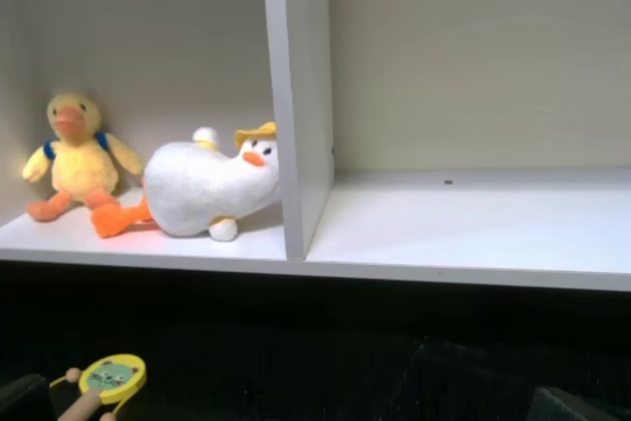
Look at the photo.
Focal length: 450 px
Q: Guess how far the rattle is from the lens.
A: 33.7 cm
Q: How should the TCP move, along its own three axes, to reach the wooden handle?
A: left: 12.9 cm; down: 17.1 cm; forward: 15.0 cm
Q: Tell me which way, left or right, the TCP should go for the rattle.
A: left
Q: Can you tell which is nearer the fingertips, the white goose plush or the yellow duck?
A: the white goose plush
